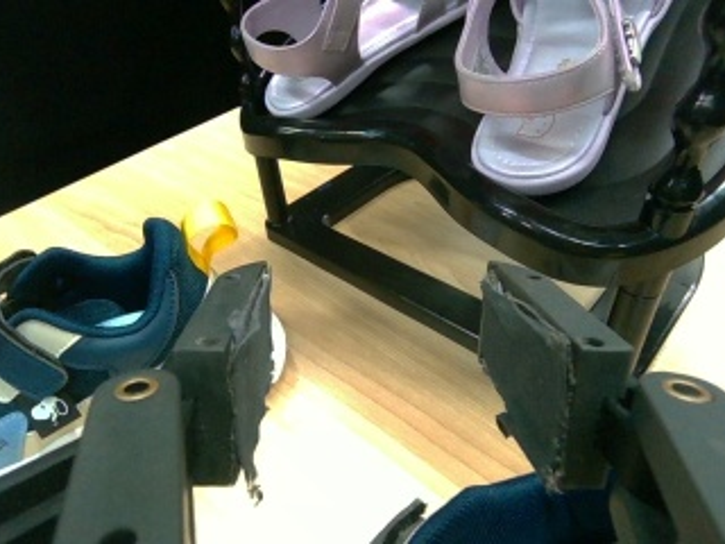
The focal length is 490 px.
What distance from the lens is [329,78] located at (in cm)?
27.7

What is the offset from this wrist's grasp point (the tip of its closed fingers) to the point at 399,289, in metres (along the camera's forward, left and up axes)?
(0.200, -0.021, -0.004)

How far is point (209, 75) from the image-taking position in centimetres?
120.2

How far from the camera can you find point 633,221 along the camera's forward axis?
0.624 feet

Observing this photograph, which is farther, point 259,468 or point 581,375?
point 259,468

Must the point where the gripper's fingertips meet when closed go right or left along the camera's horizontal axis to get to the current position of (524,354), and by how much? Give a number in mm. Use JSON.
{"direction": "right", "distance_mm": 26}

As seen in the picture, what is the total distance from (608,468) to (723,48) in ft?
0.424

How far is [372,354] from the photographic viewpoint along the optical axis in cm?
28.7

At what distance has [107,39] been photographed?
1003mm

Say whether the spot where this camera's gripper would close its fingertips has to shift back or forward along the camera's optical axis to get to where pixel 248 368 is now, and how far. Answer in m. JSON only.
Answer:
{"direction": "back", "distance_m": 0.035}

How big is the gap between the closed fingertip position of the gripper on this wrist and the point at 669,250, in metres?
0.128

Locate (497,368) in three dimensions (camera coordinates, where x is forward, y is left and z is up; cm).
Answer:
(9.7, -2.6, -1.9)

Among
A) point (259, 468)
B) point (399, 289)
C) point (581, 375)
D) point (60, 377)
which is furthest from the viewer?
point (399, 289)

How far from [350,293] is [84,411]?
0.559 feet

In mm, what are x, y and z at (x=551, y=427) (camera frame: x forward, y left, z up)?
(79, -29, -24)

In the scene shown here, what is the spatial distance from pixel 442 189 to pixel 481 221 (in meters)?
0.028

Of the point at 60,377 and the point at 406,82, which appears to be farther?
the point at 406,82

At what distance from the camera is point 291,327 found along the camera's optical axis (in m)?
0.310

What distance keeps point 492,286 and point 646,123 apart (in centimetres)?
16.3

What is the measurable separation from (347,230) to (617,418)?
0.321 m

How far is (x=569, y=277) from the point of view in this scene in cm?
19.6

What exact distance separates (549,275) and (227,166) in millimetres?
372

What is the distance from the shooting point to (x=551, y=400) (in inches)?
3.09

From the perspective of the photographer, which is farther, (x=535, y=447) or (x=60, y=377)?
(x=60, y=377)

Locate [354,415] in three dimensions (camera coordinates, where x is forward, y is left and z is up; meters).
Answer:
(0.257, 0.004, -0.075)

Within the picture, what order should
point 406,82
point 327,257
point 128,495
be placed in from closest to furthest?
point 128,495, point 406,82, point 327,257

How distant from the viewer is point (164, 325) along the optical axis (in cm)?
21.3
